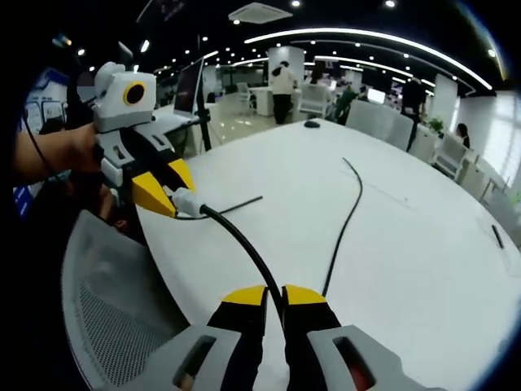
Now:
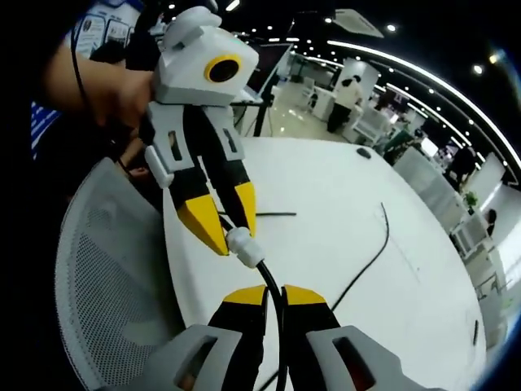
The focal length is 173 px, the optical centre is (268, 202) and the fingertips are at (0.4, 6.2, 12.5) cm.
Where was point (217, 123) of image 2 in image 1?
[146, 133]
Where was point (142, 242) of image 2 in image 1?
[137, 274]
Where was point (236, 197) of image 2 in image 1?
[172, 171]
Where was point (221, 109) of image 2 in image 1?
[146, 124]
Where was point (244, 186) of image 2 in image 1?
[177, 162]
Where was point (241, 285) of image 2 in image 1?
[238, 284]
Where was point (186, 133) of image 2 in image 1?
[125, 144]
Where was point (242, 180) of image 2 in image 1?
[174, 159]
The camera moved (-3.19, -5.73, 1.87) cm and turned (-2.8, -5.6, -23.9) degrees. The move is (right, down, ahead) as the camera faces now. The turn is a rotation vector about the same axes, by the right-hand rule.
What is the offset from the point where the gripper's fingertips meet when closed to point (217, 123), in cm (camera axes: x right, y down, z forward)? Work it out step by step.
In image 1: (146, 133)
Lens distortion: too large to triangulate
Estimated depth ≈ 13.8 cm
Right of the camera ≈ -4.5 cm
Down from the camera ≈ -7.1 cm
From the fingertips = (right, down, depth) − fingertips = (-4.5, -7.1, 13.8) − (0.4, 6.2, 12.5) = (-4.9, -13.3, 1.3) cm
Between the fingers? no
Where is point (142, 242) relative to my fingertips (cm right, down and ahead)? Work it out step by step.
In image 1: (137, 274)
Lens distortion: too large to triangulate
Estimated depth ≈ 24.8 cm
Right of the camera ≈ -22.9 cm
Down from the camera ≈ 7.2 cm
From the fingertips = (right, down, depth) − fingertips = (-22.9, 7.2, 24.8) − (0.4, 6.2, 12.5) = (-23.3, 1.0, 12.3) cm
Between the fingers? no
